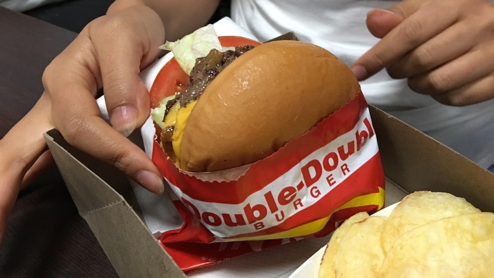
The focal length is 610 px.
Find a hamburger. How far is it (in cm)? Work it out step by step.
Pixel: (248, 102)
Endpoints: (157, 136), (347, 68)
Span in pixels = sqrt((347 - 157)**2 + (136 - 68)**2) = 202 px
True span ~ 9.2 cm
Depth = focal length * true span / span in pixels = 610 * 9.2 / 202 = 27.8 cm
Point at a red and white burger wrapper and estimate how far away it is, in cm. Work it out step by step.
Pixel: (274, 191)
Endpoints: (158, 233), (379, 155)
Span in pixels = sqrt((379 - 158)**2 + (233 - 155)**2) = 234 px
True span ~ 11.5 cm
Depth = focal length * true span / span in pixels = 610 * 11.5 / 234 = 30.0 cm
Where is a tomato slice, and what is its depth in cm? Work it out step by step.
Pixel: (180, 77)
Endpoints: (149, 94), (242, 37)
Span in pixels = sqrt((242 - 149)**2 + (94 - 37)**2) = 109 px
True span ~ 6.3 cm
Depth = focal length * true span / span in pixels = 610 * 6.3 / 109 = 35.3 cm
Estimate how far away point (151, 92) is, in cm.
34.6
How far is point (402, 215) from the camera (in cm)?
28.4
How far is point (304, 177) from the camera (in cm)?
29.4
